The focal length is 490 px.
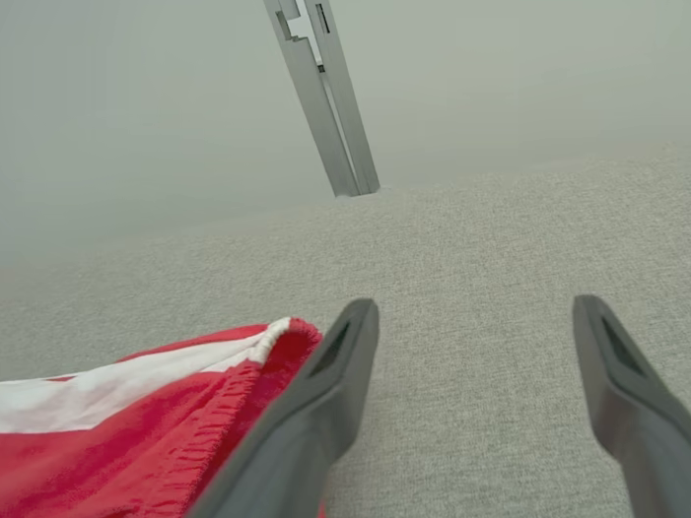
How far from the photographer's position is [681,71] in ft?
1.923

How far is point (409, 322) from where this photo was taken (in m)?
0.274

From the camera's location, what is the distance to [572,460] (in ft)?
0.594

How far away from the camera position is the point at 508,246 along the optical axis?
1.017ft

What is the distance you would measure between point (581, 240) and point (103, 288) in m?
0.361

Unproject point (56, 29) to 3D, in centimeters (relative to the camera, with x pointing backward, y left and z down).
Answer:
(-72.5, 37.0, -30.0)

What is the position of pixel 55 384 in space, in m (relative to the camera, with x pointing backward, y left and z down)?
(-0.279, 0.144, 0.064)

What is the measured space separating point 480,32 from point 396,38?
11.0 centimetres

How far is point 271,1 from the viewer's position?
65.5 cm

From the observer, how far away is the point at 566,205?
0.337 meters

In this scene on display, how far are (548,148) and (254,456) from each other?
0.710m

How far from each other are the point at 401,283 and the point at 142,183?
2.108ft

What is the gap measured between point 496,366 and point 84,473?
0.182 meters

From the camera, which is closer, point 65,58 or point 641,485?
point 641,485

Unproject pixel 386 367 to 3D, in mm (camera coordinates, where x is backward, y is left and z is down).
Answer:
(-252, -22, 56)

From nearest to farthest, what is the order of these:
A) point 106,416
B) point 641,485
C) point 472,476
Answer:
1. point 641,485
2. point 472,476
3. point 106,416

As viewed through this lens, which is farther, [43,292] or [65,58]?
[65,58]

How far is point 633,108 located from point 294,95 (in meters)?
0.479

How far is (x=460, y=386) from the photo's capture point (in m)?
0.227

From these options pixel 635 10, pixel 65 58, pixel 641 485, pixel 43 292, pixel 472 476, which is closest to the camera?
pixel 641 485

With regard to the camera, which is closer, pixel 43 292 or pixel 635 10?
pixel 43 292

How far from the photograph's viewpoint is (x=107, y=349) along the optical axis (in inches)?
13.55

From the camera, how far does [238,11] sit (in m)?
0.668
